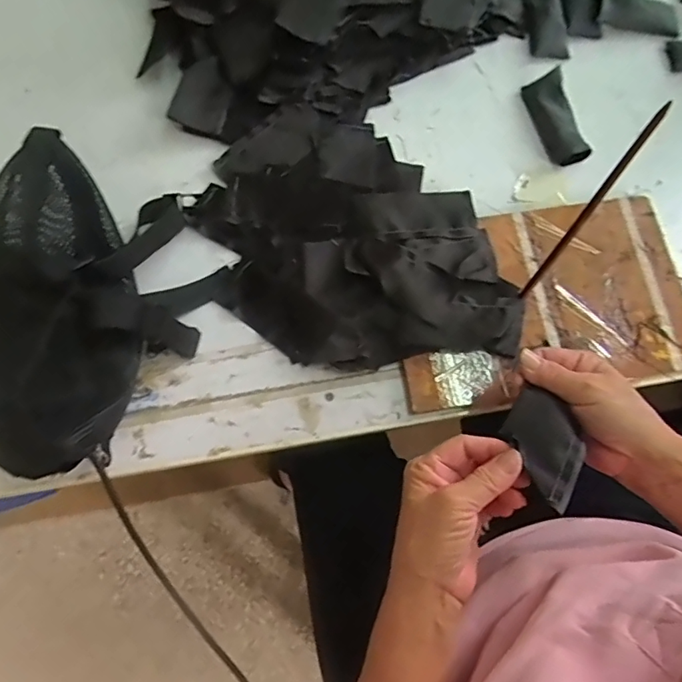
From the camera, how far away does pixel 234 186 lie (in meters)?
0.511

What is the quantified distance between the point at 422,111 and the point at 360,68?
0.081 meters

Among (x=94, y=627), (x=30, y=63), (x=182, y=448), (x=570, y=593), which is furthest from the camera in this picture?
(x=94, y=627)

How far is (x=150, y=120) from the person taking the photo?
0.545m

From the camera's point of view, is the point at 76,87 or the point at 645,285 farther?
the point at 76,87

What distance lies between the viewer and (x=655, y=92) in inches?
21.05

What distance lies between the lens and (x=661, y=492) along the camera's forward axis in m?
0.365

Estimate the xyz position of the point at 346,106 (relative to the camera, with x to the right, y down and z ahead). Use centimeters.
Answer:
(0.6, -24.0, 53.1)

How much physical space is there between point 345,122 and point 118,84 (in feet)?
0.824

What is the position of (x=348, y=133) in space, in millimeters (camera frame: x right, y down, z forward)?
(8, -211, 528)

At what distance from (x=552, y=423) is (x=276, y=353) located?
0.238 metres

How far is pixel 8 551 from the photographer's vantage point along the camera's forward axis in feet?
3.505

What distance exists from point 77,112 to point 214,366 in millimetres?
322

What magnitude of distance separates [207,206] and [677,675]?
0.484m

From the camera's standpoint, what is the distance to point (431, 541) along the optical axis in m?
0.308

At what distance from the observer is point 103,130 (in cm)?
54.2

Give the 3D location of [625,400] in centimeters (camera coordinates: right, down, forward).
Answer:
(20.0, 4.2, 36.6)

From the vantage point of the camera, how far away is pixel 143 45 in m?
0.570

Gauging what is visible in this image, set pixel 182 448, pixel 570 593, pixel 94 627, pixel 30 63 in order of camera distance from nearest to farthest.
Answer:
pixel 570 593 < pixel 182 448 < pixel 30 63 < pixel 94 627

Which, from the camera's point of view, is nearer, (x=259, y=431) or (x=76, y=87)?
(x=259, y=431)

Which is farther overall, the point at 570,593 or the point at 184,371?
the point at 184,371

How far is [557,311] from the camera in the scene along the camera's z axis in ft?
1.555

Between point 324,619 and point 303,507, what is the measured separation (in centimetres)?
10.3
